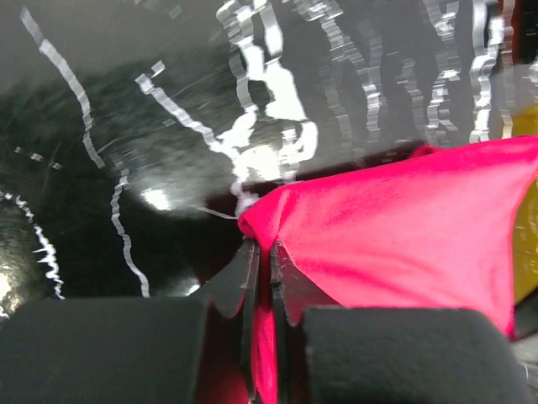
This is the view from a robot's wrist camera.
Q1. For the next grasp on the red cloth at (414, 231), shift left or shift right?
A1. Right.

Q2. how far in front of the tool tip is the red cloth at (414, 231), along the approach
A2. 1.6 in.

